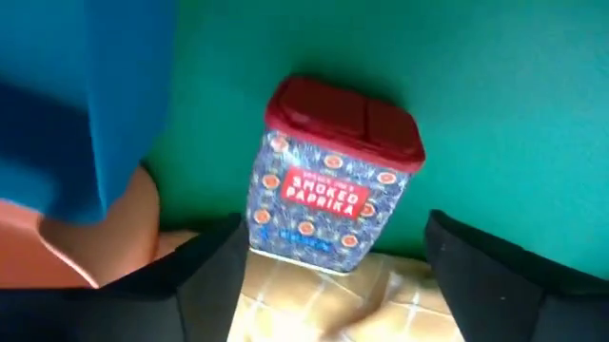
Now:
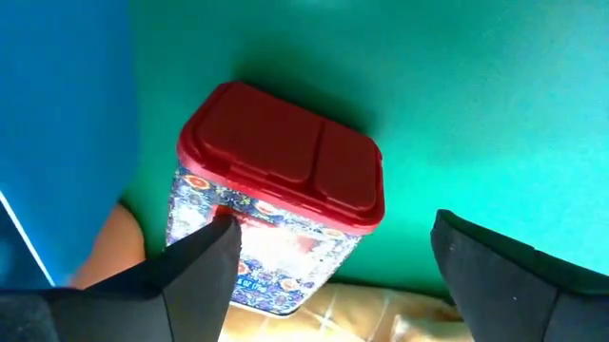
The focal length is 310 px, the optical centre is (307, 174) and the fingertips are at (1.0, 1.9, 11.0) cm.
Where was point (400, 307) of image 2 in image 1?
[393, 268]
